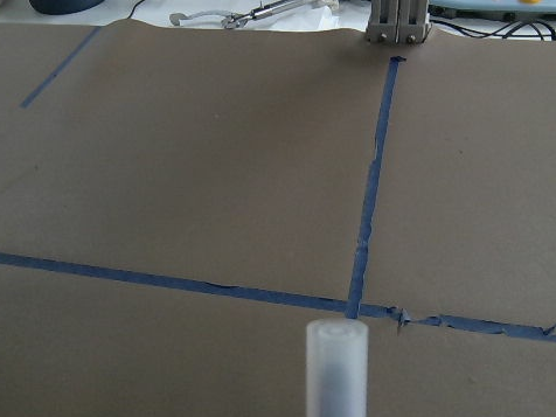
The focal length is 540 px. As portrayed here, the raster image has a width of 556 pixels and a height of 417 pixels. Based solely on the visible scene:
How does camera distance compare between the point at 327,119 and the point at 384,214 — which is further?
the point at 327,119

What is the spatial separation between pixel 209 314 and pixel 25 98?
0.390 meters

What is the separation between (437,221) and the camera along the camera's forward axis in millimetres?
429

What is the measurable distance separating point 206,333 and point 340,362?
0.249 m

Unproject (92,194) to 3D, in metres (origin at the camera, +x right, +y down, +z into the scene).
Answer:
(-0.167, -0.013, 0.490)

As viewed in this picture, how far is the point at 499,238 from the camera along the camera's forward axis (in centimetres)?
41.1

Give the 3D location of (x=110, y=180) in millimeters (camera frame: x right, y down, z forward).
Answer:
(-155, -26, 503)

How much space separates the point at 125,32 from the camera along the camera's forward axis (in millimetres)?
717

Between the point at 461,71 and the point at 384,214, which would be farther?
the point at 461,71

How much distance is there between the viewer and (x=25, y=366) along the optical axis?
0.367 metres

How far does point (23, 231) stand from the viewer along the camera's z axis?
0.464m

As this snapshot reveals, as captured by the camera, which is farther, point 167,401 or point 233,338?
point 233,338

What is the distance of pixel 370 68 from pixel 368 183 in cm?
19.1

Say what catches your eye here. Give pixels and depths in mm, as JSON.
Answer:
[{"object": "purple pen", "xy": [335, 412], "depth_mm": 137}]

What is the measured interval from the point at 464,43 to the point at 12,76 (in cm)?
53.6

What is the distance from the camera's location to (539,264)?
0.390m

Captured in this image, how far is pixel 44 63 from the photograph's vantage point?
67.5 centimetres

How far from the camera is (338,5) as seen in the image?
91.2 cm
